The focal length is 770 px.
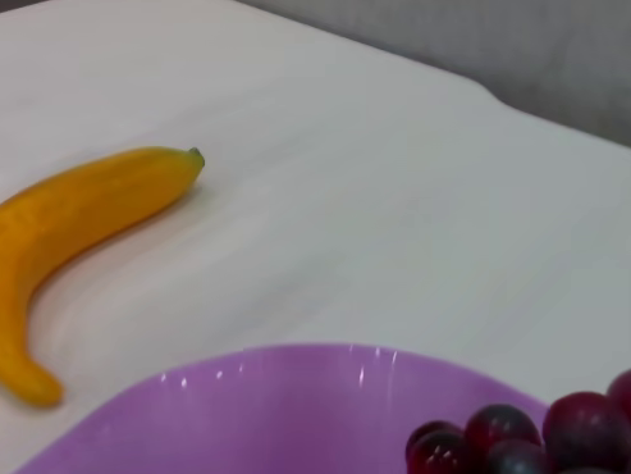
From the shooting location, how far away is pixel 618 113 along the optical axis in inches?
21.52

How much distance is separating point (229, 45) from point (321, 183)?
0.241 m

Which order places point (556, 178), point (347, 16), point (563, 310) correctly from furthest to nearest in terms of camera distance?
point (347, 16), point (556, 178), point (563, 310)

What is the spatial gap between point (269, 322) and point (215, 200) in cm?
11.6

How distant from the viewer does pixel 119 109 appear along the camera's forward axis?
56.2 centimetres

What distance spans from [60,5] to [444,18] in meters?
0.366

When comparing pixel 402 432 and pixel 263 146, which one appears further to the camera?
pixel 263 146

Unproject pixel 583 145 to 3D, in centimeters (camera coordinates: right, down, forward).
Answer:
(18.4, -6.3, 53.2)

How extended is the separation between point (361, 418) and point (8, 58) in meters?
0.484

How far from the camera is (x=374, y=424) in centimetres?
28.0

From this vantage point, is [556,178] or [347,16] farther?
[347,16]

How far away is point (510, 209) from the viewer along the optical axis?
464 mm

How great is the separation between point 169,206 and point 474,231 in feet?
0.583

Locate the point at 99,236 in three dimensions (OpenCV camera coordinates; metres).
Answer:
(-0.113, 0.000, 0.410)

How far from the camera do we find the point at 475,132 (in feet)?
1.796

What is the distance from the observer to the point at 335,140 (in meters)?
0.533

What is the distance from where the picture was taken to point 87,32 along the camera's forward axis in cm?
68.4

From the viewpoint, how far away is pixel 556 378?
1.138ft

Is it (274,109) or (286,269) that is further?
(274,109)

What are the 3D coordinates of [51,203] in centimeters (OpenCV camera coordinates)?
(-13.0, -1.7, 38.8)

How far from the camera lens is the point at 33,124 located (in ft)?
1.769

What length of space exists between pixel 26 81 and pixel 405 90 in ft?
0.945

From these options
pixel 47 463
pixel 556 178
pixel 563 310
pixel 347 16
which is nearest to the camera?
pixel 47 463
